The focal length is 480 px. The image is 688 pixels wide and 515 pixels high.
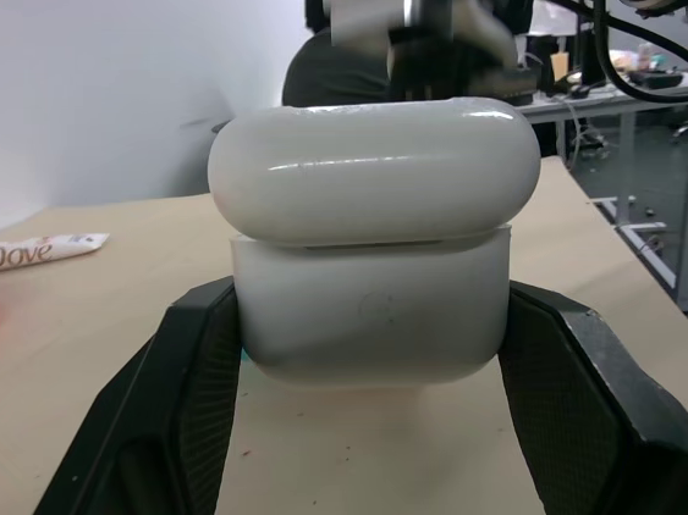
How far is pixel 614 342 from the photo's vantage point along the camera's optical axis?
2.72 inches

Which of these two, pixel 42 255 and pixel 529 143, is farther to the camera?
pixel 42 255

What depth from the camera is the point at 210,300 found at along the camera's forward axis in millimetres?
79

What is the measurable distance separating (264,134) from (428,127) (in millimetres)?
26

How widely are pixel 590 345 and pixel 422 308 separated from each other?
2.6 centimetres

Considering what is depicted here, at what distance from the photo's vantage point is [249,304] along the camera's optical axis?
84 mm

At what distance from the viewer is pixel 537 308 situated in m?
0.079

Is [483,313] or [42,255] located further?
[42,255]

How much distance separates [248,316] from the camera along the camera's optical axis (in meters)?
0.084

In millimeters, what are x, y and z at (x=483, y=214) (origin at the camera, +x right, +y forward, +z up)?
(22, 76, 7)

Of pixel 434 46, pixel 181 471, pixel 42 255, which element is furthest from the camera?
pixel 42 255

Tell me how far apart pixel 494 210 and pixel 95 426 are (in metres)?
0.065

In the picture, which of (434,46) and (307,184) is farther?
(434,46)

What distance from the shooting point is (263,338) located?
0.084 meters

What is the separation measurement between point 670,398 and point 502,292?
0.097 ft

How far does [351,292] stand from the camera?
81 mm

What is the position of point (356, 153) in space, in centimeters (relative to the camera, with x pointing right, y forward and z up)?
(0.2, 7.4, 1.6)

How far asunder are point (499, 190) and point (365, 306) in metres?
0.029

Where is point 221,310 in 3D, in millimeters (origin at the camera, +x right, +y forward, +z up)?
(-20, 79, -9)

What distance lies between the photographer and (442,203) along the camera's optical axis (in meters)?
0.075

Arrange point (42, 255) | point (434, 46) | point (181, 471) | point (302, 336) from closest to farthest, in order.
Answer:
point (181, 471)
point (302, 336)
point (434, 46)
point (42, 255)

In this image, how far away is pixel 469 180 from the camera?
0.074 meters
